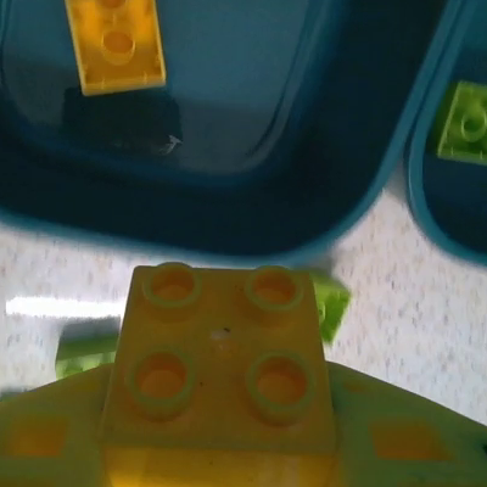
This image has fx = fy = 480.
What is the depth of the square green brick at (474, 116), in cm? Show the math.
True size ≈ 3.3 cm
Opposite edges: (460, 160), (484, 87)
Size in pixels = √((484 − 460)² + (160 − 87)²) = 77 px
Distance from the camera = focal length × true size / size in pixels = 480 × 3.3 / 77 = 20.6 cm
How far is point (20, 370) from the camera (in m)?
0.242
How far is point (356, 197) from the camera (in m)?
0.172
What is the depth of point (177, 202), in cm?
20.1
